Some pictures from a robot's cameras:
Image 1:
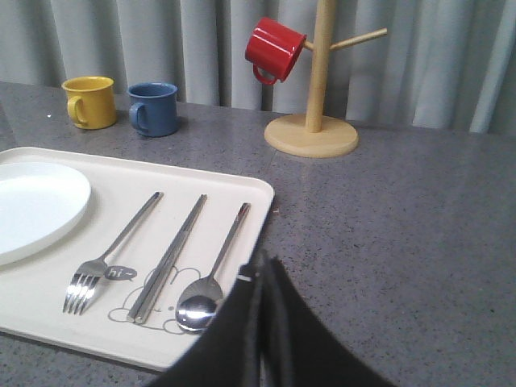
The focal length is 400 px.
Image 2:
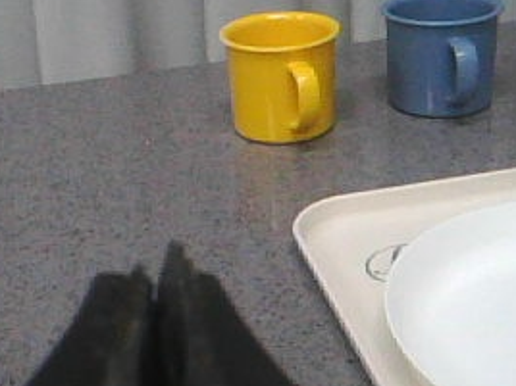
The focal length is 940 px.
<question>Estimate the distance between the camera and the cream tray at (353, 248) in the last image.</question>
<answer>approximately 49.0 cm</answer>
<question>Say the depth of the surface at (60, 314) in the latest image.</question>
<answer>approximately 45.1 cm</answer>
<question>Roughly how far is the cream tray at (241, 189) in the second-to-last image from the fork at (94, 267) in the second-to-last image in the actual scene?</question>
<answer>approximately 20.0 cm</answer>
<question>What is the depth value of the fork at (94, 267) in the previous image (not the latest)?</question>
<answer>approximately 34.7 cm</answer>
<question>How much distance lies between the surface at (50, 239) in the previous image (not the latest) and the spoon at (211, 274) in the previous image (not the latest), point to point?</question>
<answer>approximately 16.6 cm</answer>
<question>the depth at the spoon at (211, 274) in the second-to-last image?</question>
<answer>approximately 34.9 cm</answer>
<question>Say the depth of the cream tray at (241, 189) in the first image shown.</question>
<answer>approximately 49.1 cm</answer>
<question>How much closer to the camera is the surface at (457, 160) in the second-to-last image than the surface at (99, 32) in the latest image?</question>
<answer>16.8 cm</answer>
